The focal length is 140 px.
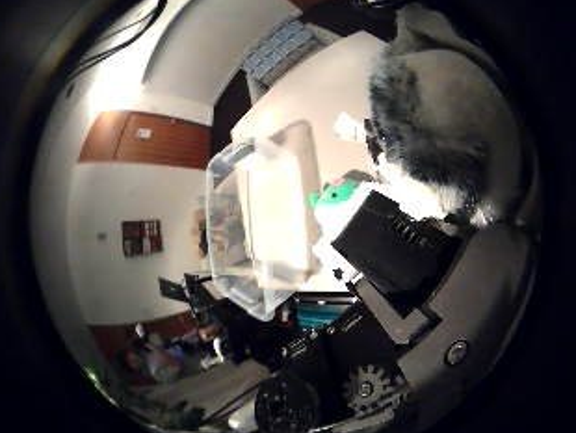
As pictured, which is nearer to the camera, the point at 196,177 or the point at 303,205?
the point at 303,205

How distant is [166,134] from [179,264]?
8.574ft

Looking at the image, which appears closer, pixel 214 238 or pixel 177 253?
pixel 214 238

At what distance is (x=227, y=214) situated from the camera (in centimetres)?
50.3

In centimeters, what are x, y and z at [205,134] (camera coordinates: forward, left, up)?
(276.5, 200.4, 197.8)

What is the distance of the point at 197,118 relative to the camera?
2.653 meters

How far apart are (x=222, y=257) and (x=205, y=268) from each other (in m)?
0.761

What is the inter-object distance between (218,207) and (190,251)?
2.306m

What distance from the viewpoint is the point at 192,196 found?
2365 mm

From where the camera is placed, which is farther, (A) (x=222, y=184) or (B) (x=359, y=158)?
(A) (x=222, y=184)

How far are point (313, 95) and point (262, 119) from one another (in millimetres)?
243

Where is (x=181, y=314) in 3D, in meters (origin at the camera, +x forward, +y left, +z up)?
(1.597, 1.714, -1.616)

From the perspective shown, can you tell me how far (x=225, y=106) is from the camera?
257.5 centimetres

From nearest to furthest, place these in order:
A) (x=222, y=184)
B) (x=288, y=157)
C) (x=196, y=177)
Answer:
(x=288, y=157) < (x=222, y=184) < (x=196, y=177)

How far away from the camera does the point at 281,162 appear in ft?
1.131

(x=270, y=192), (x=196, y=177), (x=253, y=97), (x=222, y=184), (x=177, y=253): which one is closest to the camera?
(x=270, y=192)

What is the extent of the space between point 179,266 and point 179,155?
2.155 meters

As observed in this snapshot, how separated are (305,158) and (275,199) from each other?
0.179m

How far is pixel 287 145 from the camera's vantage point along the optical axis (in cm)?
43.9

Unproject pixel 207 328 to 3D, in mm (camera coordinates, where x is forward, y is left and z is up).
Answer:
(632, 486, -685)

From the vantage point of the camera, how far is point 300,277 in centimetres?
39.4

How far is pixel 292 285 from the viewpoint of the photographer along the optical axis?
354 mm

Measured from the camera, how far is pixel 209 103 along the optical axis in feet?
9.562
